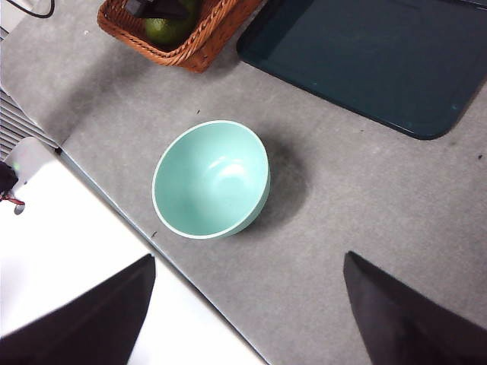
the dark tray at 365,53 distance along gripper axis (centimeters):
29.2
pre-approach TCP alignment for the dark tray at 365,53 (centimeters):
12.5 to the right / 6.6 up
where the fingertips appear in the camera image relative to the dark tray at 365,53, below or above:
below
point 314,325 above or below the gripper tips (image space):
below
